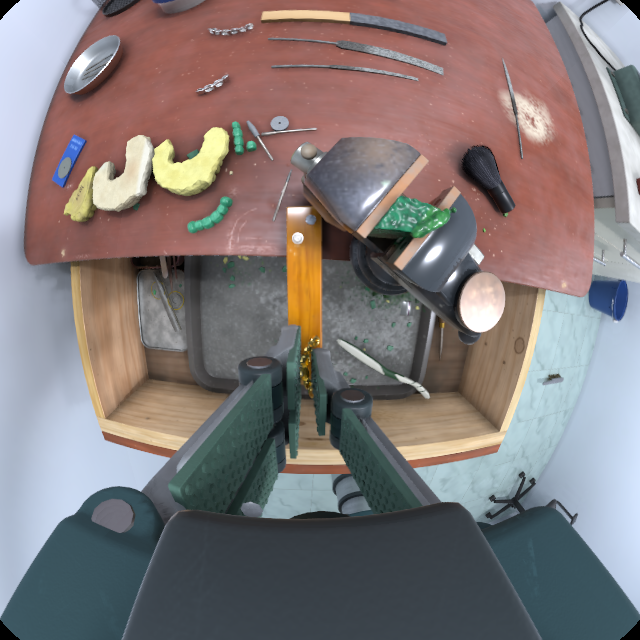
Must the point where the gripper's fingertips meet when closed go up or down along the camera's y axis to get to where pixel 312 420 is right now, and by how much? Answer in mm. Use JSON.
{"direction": "down", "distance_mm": 100}

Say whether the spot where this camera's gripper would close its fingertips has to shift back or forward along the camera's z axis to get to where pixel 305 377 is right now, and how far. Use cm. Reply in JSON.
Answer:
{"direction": "forward", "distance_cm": 1.9}

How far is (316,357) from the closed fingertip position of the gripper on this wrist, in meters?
0.015

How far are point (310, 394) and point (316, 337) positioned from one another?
0.147 ft

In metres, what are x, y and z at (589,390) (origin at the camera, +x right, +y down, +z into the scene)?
(2.160, 0.565, 1.271)

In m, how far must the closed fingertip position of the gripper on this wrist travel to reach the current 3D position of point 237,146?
0.187

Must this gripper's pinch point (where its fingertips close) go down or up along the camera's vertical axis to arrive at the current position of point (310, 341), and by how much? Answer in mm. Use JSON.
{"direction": "up", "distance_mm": 23}

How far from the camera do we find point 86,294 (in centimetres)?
23.4

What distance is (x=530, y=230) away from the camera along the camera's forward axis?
21.1 cm

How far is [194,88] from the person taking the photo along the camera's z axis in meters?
0.161

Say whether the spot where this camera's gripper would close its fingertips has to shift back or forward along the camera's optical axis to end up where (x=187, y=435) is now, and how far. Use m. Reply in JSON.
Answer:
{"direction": "forward", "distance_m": 0.106}

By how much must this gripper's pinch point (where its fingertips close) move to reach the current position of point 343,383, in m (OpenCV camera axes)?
(0.023, -0.001, -0.023)

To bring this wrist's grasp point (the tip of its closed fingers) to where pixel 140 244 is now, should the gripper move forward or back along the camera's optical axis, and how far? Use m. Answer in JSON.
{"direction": "forward", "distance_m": 0.022}

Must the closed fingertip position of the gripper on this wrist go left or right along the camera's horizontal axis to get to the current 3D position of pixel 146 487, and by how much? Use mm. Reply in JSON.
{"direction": "left", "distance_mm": 35}

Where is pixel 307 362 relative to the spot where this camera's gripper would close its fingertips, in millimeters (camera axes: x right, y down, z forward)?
(0, -8, 16)

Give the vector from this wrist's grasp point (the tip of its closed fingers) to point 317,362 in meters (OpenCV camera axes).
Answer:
(0.008, -0.012, -0.008)

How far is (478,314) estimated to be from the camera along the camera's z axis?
0.457ft

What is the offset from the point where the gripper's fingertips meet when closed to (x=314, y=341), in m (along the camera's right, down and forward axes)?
(0.005, -0.023, 0.016)
